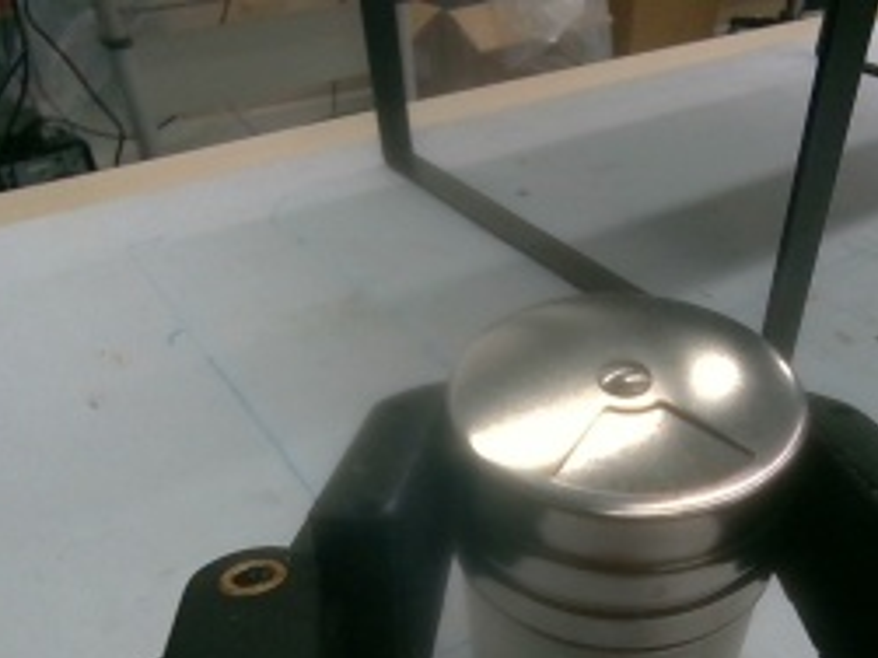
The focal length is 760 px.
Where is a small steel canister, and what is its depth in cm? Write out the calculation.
Position in the image: (631, 407)
Endpoints: (468, 530), (753, 601)
Apparent span = √((753 − 468)² + (601 − 530)²) = 294 px
Actual span ≈ 3.0 cm
Distance = focal length × actual span / apparent span = 760 × 3.0 / 294 = 7.8 cm
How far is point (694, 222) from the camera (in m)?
0.295
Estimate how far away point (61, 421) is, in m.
0.201
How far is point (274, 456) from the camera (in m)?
0.192
